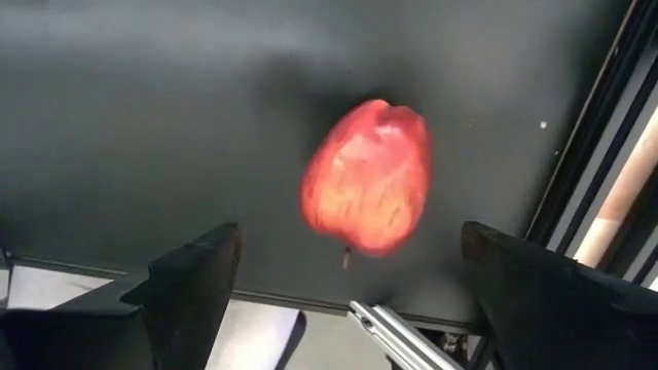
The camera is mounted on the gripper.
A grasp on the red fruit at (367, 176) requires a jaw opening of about 5.5 centimetres.
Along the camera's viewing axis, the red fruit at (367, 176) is 14.8 centimetres out.
